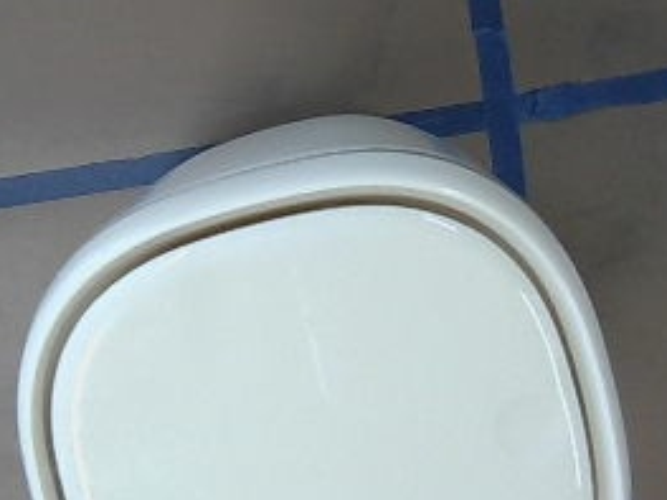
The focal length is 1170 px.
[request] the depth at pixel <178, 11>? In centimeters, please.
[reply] about 36.6 centimeters
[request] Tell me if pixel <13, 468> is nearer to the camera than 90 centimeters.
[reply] yes
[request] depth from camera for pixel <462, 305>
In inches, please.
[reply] about 9.8 inches
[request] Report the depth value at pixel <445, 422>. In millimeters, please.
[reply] about 256 millimeters
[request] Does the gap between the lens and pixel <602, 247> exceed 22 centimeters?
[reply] yes
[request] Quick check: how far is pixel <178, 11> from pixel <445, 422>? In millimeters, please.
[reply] about 173 millimeters
